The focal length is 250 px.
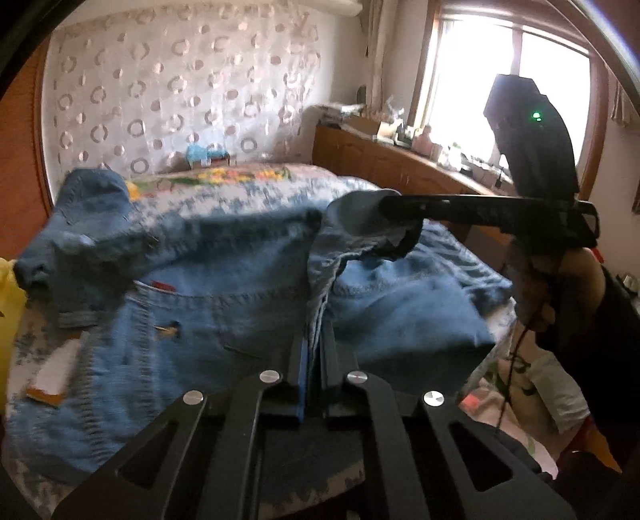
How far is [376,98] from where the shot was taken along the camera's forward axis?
5.572ft

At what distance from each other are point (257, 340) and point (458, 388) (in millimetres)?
158

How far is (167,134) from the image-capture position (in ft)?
4.638

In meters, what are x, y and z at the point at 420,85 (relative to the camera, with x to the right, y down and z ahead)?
(0.833, -1.438, 1.407)

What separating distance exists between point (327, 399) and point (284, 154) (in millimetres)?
2222

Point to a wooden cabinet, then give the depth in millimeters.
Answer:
[400,168], 1440 millimeters

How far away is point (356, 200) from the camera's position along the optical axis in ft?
0.650

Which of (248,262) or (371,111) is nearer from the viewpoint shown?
(248,262)

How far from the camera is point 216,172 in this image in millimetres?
1218

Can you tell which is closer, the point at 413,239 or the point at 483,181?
the point at 413,239

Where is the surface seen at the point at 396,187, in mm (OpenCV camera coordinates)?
(541, -536, 1511)

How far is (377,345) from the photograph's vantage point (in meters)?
0.158

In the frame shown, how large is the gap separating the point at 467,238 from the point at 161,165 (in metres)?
2.253

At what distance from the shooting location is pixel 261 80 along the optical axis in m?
1.499

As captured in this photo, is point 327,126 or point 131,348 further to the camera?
point 327,126

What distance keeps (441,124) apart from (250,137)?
1.537 meters

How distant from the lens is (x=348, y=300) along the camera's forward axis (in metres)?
0.187

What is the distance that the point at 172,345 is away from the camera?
150 millimetres
